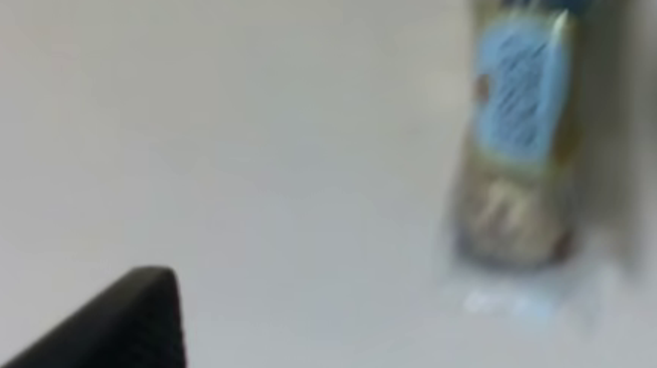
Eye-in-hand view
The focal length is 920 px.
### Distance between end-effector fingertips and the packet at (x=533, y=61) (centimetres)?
Close to 9.6 cm.

